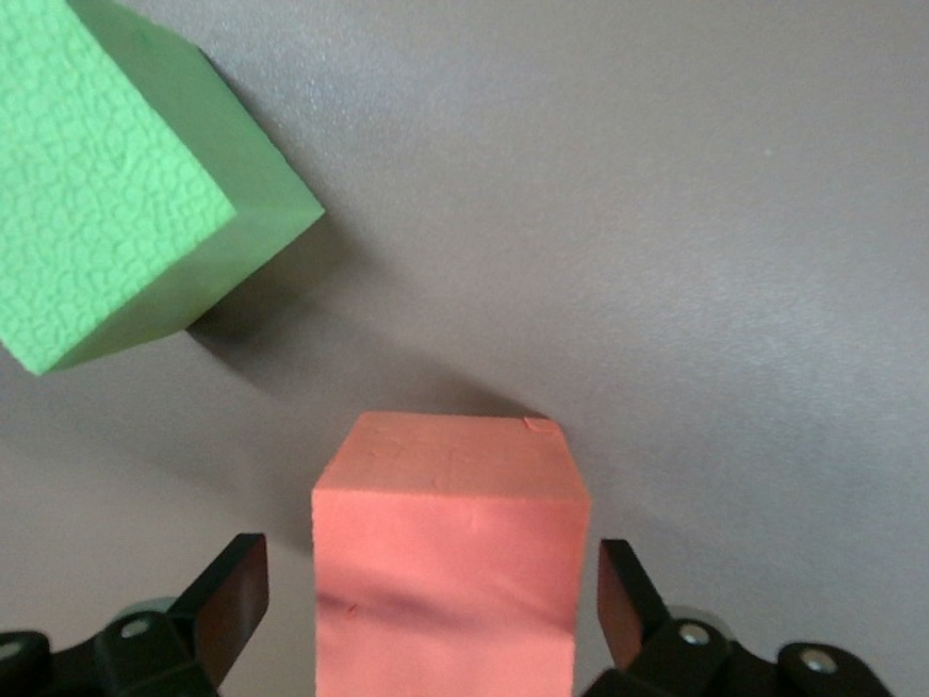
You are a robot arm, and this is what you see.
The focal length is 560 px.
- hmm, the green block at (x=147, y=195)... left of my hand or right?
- Left.
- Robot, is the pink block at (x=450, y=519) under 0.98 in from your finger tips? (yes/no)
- No.
